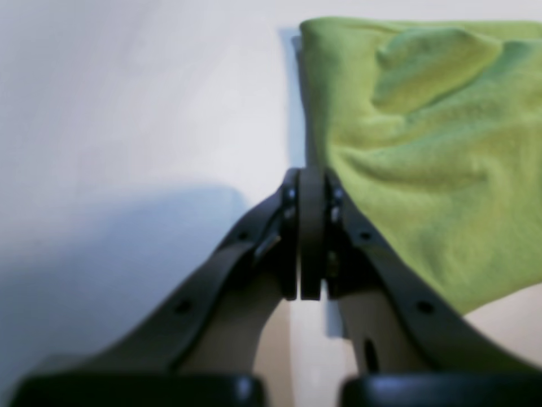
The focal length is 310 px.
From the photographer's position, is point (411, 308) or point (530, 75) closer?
point (411, 308)

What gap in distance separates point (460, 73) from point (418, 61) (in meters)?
0.027

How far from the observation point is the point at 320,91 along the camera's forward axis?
0.140m

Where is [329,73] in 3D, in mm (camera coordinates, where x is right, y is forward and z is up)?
(27, 139, 60)

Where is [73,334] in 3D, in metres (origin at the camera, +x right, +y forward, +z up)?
(-0.072, 0.121, -0.048)

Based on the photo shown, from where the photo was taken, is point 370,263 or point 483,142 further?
point 483,142

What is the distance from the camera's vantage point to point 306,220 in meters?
0.094

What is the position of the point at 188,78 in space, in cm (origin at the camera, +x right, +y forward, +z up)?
(-3.5, 14.0, 5.4)

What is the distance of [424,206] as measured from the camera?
138mm

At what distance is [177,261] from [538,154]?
0.192 m

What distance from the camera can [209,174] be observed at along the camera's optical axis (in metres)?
0.136

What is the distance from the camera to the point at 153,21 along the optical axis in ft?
0.459

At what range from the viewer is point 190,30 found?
0.143 m

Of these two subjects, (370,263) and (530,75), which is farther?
(530,75)

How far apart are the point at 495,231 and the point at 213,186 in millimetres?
139

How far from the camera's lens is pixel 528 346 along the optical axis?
164mm

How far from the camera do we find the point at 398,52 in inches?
5.78

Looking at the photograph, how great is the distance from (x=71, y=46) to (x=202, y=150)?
0.064 meters

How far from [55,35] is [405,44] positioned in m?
0.153

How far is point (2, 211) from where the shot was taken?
12.2cm

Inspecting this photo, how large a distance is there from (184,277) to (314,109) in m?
0.093
